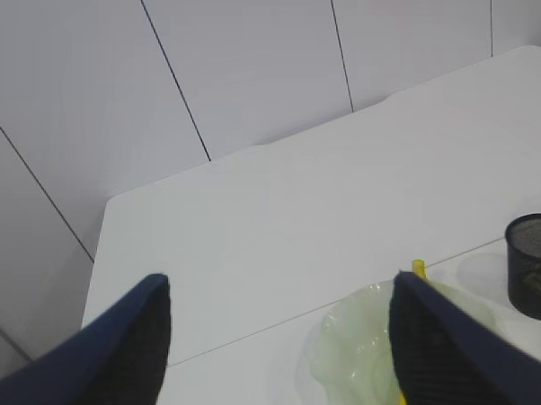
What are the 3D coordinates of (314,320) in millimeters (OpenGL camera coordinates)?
(64, -172, -653)

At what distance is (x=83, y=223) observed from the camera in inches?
45.75

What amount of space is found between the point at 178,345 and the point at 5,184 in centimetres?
66.1

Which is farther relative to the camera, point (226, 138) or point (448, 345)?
point (226, 138)

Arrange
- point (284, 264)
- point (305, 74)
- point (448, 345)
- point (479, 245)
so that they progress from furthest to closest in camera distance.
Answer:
point (305, 74)
point (284, 264)
point (479, 245)
point (448, 345)

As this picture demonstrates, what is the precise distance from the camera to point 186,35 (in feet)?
3.165

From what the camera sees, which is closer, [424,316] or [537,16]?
[424,316]

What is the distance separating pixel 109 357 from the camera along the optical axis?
0.081 meters

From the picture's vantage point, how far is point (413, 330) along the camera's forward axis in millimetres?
102

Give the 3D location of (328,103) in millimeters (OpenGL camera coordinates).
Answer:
(151, 257, -1141)

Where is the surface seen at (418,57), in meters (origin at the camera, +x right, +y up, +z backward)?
(0.380, 0.373, -1.132)

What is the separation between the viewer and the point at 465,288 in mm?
627

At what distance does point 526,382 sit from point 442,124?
3.285 ft

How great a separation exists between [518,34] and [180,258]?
1.040 meters

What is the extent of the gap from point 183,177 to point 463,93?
722 millimetres

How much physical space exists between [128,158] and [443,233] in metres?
0.753

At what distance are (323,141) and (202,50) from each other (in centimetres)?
35.3

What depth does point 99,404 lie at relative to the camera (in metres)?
0.077

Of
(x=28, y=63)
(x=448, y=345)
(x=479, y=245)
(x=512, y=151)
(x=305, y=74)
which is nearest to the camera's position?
(x=448, y=345)

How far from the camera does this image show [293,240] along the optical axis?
81.1 centimetres

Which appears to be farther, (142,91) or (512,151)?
(142,91)

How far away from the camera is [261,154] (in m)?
1.117

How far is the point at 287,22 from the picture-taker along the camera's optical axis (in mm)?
1000
